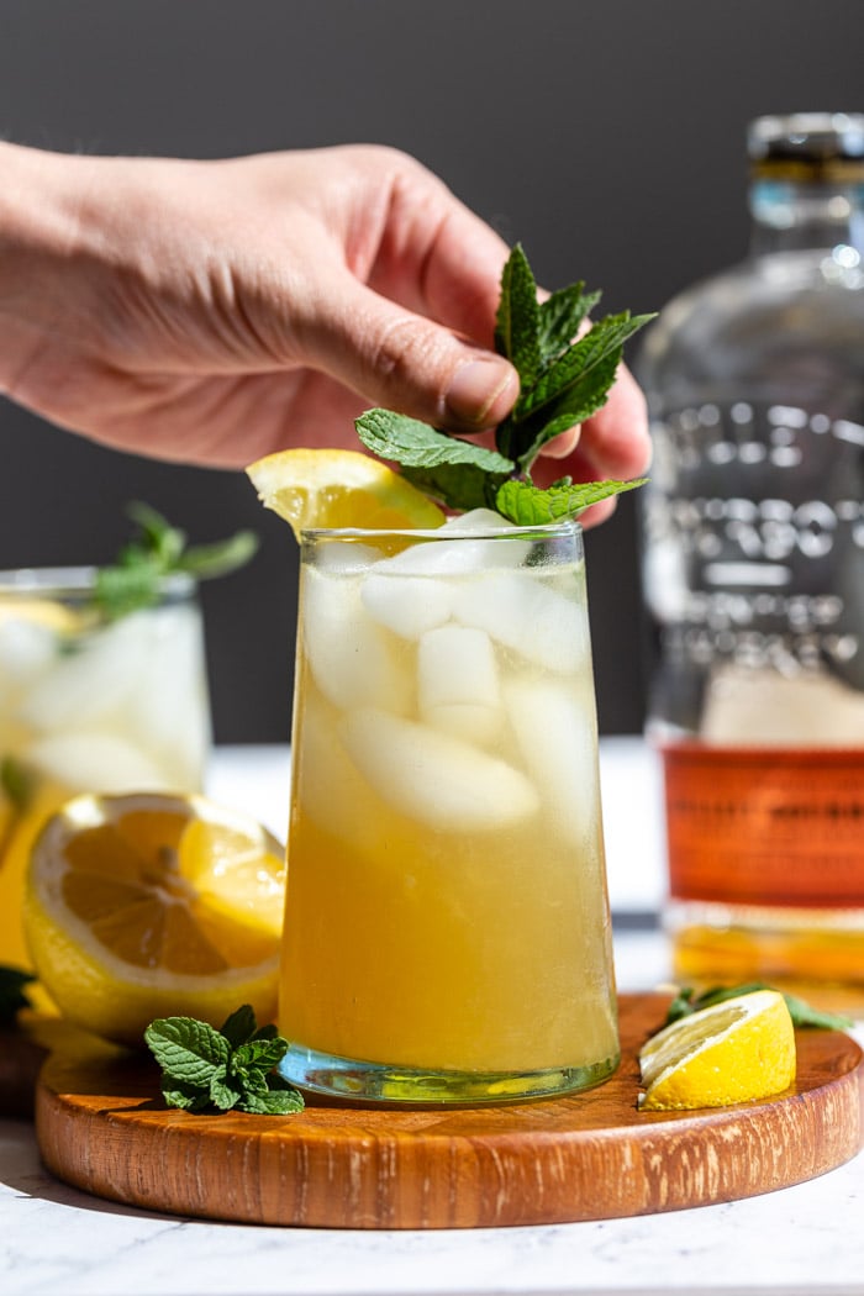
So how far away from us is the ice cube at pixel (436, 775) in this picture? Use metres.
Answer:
About 0.540m from the camera.
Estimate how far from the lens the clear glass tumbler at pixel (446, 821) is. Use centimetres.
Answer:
Depth: 54.0cm.
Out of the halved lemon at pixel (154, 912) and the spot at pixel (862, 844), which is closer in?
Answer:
The halved lemon at pixel (154, 912).
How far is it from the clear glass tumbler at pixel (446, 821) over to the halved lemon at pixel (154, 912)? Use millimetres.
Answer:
About 89mm apart.
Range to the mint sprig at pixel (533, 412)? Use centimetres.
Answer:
I'd say 57.8cm.
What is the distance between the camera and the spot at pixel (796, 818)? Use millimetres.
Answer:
The spot at pixel (796, 818) sits about 721mm away.
